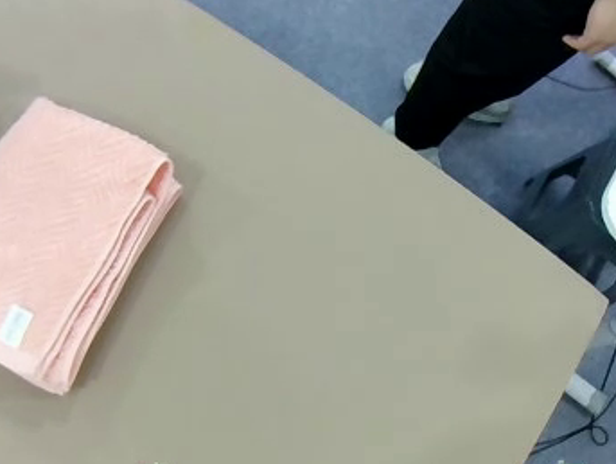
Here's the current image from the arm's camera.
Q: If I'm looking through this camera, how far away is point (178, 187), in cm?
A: 68.7 cm.
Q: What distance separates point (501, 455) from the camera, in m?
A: 0.664 m.
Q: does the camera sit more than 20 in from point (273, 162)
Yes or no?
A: Yes.
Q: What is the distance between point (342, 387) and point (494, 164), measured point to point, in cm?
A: 125.9 cm.
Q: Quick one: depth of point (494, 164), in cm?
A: 177.1 cm.
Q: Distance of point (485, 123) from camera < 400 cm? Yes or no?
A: Yes.
